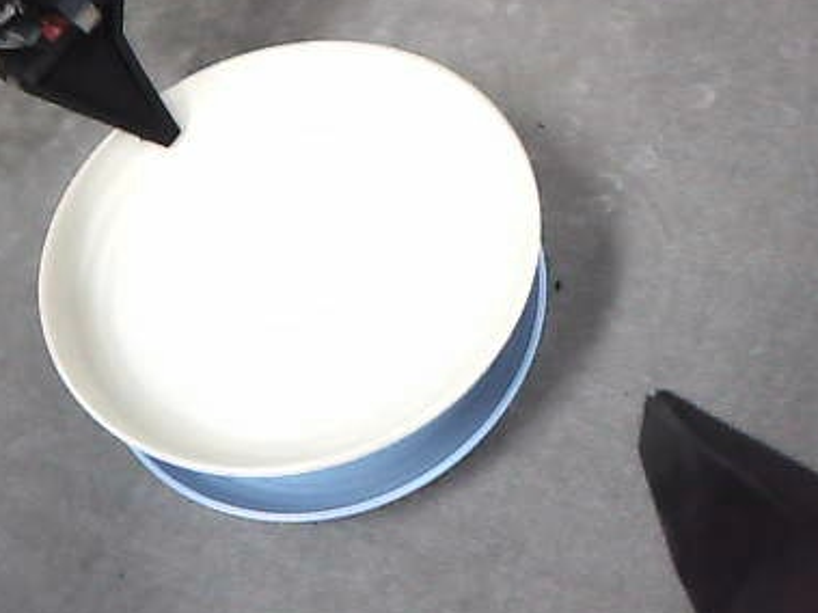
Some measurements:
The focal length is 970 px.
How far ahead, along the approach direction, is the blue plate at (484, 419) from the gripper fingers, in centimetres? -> 20.1 centimetres
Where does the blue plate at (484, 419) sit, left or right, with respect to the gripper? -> Right
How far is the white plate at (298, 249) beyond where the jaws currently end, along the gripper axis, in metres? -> 0.273 metres
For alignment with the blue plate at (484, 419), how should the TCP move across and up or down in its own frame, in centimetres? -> Right 7.4 centimetres; down 13.7 centimetres
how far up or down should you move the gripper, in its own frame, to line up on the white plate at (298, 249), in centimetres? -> Down 10.1 centimetres
